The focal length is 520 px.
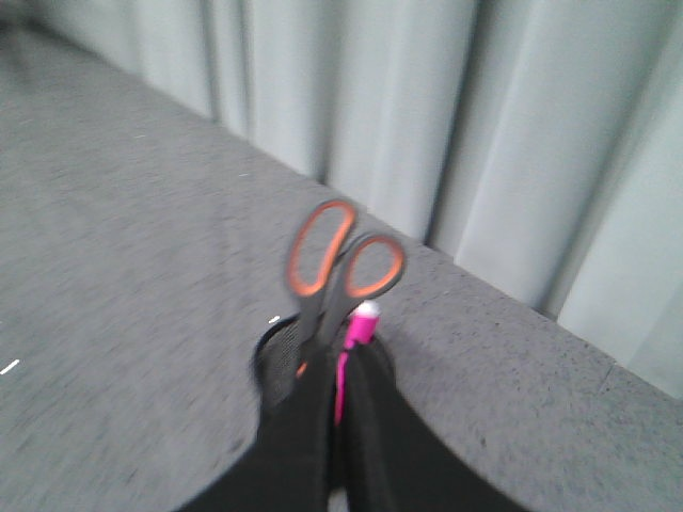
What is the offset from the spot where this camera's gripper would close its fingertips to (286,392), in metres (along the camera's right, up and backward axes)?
(-0.037, -0.058, -0.201)

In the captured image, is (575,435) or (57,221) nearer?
(575,435)

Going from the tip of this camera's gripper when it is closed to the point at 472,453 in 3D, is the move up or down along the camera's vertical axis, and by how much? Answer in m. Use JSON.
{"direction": "down", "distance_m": 0.125}

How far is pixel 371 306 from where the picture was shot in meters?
0.345

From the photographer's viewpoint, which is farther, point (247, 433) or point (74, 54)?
point (74, 54)

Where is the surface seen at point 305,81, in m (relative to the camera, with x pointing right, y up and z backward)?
(-0.044, 0.182, -0.583)

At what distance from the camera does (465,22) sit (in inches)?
17.76

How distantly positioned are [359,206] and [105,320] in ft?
0.996

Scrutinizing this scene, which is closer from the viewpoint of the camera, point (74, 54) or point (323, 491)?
point (323, 491)

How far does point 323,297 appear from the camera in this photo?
343 mm

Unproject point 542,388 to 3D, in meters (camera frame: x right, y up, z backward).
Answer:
(0.168, -0.123, -0.448)

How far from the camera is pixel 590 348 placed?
49.0cm

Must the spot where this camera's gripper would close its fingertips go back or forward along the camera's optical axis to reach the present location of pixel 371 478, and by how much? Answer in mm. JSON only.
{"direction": "back", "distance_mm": 51}

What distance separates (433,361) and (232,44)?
0.430m

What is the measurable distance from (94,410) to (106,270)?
0.151 m

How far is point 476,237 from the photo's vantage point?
0.535 m

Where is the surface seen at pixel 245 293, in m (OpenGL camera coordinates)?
(-0.093, -0.046, -0.490)

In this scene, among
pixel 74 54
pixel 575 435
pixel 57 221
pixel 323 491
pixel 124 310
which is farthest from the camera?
pixel 74 54

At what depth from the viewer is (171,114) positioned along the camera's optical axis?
731 mm

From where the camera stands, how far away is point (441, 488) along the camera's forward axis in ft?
0.208

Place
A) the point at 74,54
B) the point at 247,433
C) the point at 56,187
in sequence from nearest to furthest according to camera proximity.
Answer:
1. the point at 247,433
2. the point at 56,187
3. the point at 74,54

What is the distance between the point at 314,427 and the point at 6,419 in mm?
383

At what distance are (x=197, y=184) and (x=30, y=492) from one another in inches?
14.25

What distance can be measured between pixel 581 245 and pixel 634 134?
112 millimetres

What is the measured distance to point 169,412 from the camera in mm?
389

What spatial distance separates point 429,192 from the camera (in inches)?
22.00

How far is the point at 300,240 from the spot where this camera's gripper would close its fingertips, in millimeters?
235
